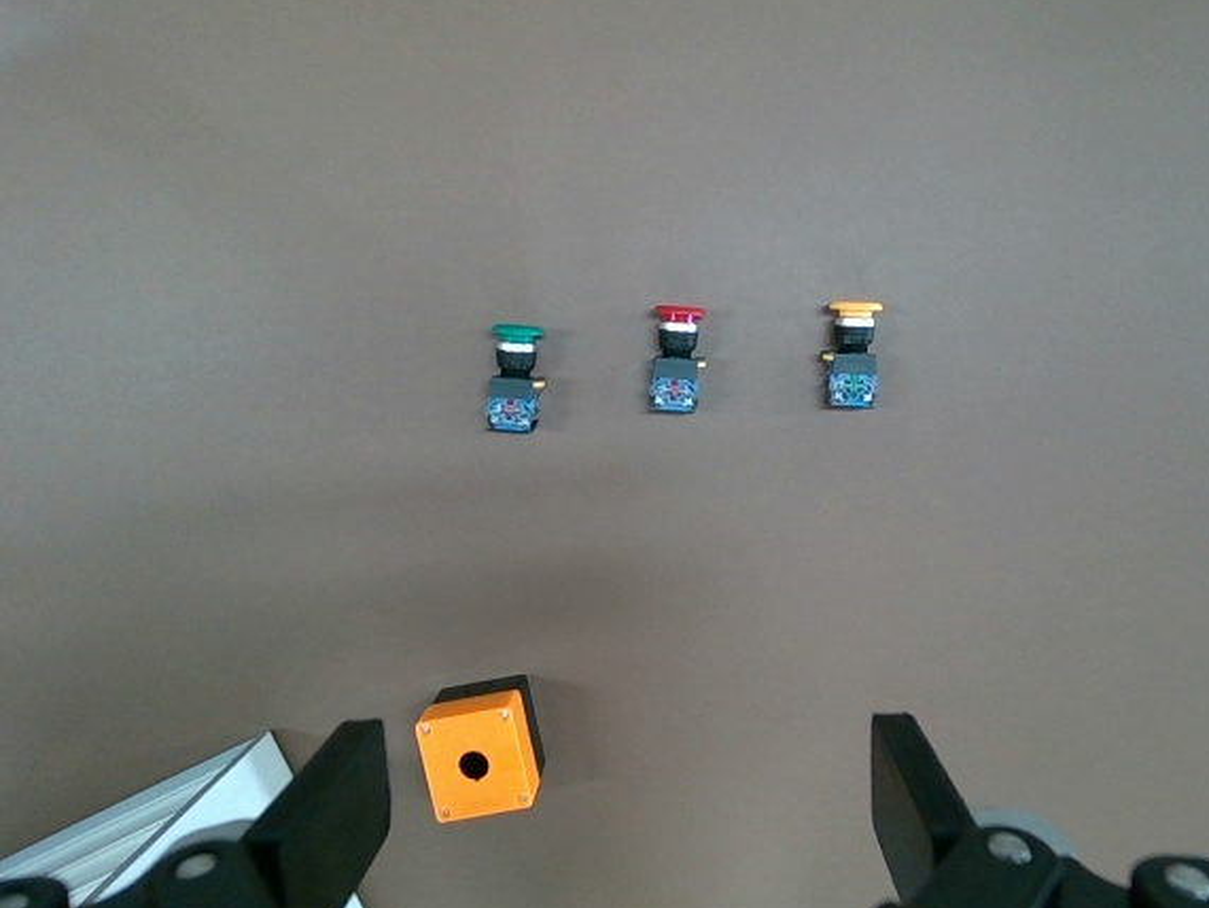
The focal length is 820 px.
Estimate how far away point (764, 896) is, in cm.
67.1
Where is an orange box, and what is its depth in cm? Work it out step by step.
Position in the image: (478, 737)
Edges: (468, 686), (493, 813)
Span in the image = sqrt((493 - 468)**2 + (813 - 686)**2) = 129 px
Real span ~ 9.4 cm
Distance from the camera = focal length * real span / span in the image = 820 * 9.4 / 129 = 59.8 cm
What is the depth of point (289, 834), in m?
0.11
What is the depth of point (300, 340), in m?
0.63
